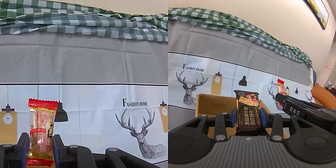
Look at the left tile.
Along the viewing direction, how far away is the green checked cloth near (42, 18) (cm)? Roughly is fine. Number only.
55
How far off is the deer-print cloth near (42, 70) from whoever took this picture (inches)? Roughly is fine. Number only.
22
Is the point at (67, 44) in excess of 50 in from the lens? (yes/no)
No
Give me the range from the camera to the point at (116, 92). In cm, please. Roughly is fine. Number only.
64
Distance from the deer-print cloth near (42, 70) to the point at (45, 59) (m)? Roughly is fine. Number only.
0.04
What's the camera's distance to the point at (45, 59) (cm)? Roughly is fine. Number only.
56
